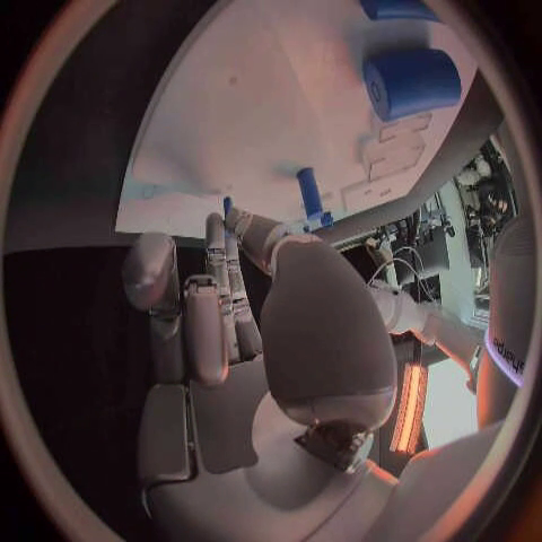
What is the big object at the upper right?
A blue cylinder.
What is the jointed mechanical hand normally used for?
It is used for grasping and handling objects.
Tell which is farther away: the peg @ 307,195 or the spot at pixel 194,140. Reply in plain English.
The peg @ 307,195 is farther.
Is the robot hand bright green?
No, it's grey and white.
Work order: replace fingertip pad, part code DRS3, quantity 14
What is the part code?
The part code is DRS3.
